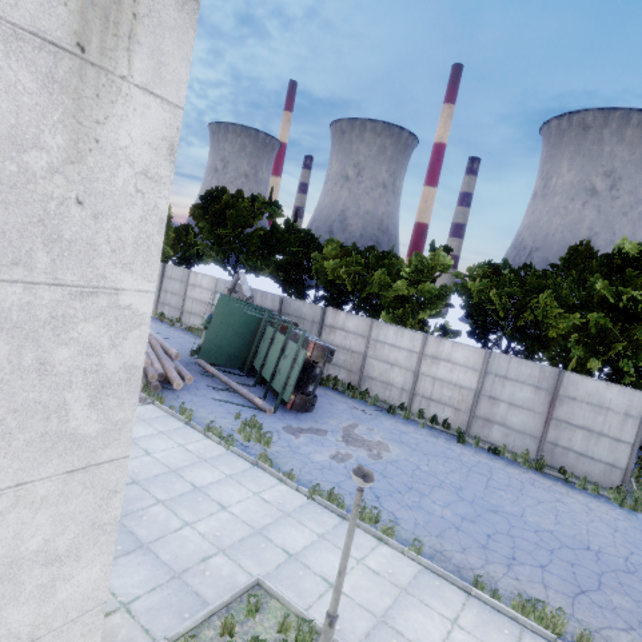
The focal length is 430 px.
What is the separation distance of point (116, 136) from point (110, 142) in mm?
61

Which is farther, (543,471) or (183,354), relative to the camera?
(183,354)

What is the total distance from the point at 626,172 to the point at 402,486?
297 feet

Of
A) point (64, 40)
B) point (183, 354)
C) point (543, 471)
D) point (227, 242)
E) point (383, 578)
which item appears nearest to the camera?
point (64, 40)

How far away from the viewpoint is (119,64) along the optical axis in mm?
2720

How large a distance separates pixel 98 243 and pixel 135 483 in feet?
28.6

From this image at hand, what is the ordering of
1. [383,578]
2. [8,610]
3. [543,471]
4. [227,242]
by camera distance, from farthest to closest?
1. [227,242]
2. [543,471]
3. [383,578]
4. [8,610]

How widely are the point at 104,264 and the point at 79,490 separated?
5.61 ft

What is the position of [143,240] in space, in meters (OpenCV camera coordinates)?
(-1.31, -0.59, 3.14)

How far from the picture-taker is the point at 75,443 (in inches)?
122

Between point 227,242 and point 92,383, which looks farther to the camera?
point 227,242

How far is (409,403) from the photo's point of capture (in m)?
19.7

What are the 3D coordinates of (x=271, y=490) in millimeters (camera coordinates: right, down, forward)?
(-1251, 4302, 10842)

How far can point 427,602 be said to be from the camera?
26.6 ft

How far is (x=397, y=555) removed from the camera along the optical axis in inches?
366

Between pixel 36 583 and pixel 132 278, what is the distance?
2333mm

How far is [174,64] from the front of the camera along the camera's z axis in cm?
301

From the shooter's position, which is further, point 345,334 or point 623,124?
point 623,124

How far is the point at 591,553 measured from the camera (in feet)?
36.2

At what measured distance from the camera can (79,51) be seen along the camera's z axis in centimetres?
253

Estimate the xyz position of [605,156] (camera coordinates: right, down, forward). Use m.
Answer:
(52.29, -30.14, 78.76)

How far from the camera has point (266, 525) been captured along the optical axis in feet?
30.9

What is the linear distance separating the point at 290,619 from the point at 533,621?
4638 millimetres
